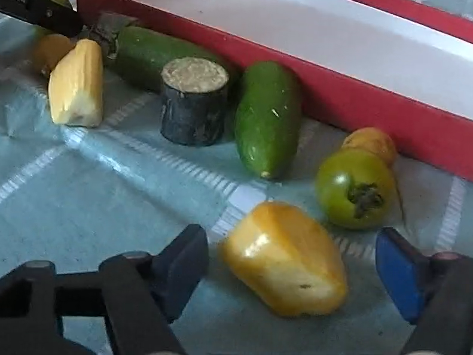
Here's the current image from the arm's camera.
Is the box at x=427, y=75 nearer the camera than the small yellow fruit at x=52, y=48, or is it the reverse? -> The small yellow fruit.
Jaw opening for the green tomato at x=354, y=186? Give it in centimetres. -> 3.3cm.
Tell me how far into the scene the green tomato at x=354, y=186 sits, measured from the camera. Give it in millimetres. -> 174mm.
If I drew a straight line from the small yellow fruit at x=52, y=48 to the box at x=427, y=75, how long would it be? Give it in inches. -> 10.4in.
